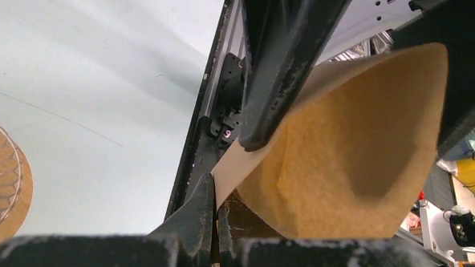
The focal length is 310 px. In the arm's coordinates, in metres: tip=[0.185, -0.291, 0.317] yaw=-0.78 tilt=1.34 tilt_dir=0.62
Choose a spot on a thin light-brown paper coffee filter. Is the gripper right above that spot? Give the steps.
Thin light-brown paper coffee filter: pixel (299, 188)
Spot straight below the gripper: (217, 180)
Error right in the picture ≈ 0.020 m
Error up in the picture ≈ -0.009 m
Picture right, in the arm's axes = (cos(yaw), sin(yaw)) = (cos(-0.78), sin(-0.78)) = (0.711, -0.703)
Picture up, in the arm's axes = (-sin(yaw), cos(yaw)) = (0.703, 0.711)
Move = error right × picture right + error up × picture up = 0.020 × (0.711, -0.703) + (-0.009) × (0.703, 0.711) = (0.008, -0.020) m
New position = tip + move = (0.185, -0.291) + (0.008, -0.020) = (0.193, -0.311) m
Distance to move = √(0.008² + (-0.020)²) = 0.022 m
Lined up (within 0.02 m)? 0.022 ≥ 0.02, so no
